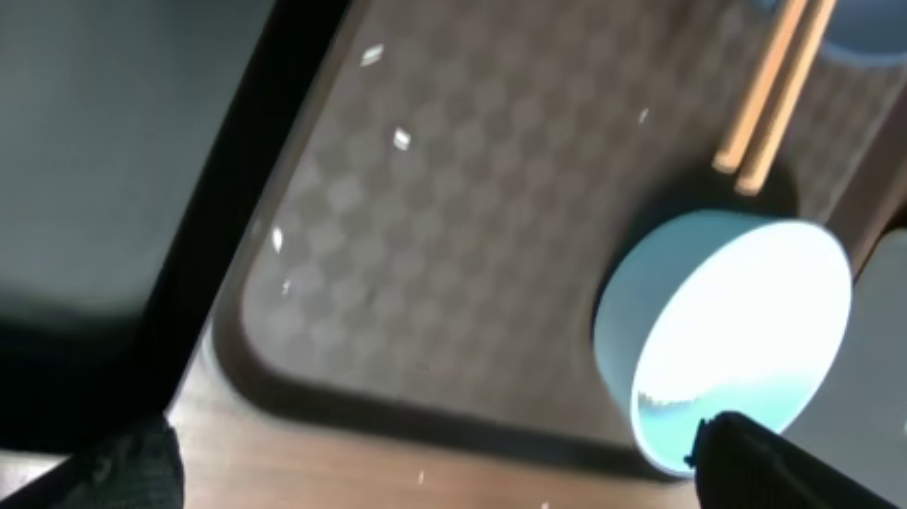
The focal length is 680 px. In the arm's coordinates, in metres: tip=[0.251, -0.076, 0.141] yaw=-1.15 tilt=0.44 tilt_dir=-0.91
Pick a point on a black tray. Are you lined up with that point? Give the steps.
Black tray: at (80, 53)
Spot straight below the gripper: (264, 197)
Error right in the picture ≈ -0.043 m
Error up in the picture ≈ 0.039 m
Picture right, in the arm's axes = (cos(yaw), sin(yaw)) = (cos(-1.15), sin(-1.15)) = (0.408, -0.913)
Picture up, in the arm's axes = (-sin(yaw), cos(yaw)) = (0.913, 0.408)
Move = error right × picture right + error up × picture up = -0.043 × (0.408, -0.913) + 0.039 × (0.913, 0.408) = (0.018, 0.055) m
Target = tip + move = (0.251, -0.076) + (0.018, 0.055) = (0.269, -0.021) m
Length of the move = √(0.018² + 0.055²) = 0.058 m
Lined up (within 0.02 m)? 0.058 ≥ 0.02, so no
